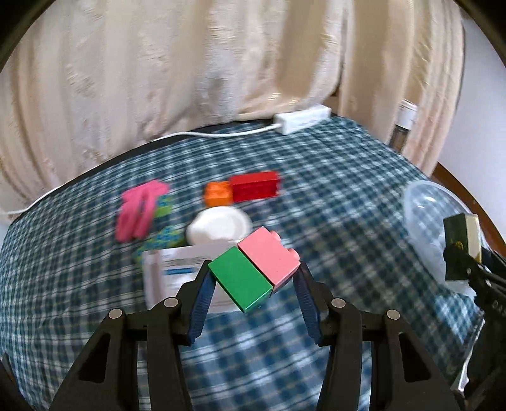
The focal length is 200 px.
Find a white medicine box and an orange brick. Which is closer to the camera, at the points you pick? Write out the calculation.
White medicine box: at (176, 272), depth ≈ 15.8 cm
Orange brick: at (218, 194), depth ≈ 24.9 cm
Compare the depths: 15.8 < 24.9
Closer to the camera: white medicine box
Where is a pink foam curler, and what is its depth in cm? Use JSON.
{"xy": [139, 208], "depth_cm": 22.2}
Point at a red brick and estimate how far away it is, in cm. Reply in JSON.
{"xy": [255, 188], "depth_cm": 25.5}
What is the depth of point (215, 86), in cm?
31.9
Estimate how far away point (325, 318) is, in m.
0.066
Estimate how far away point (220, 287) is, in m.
0.158
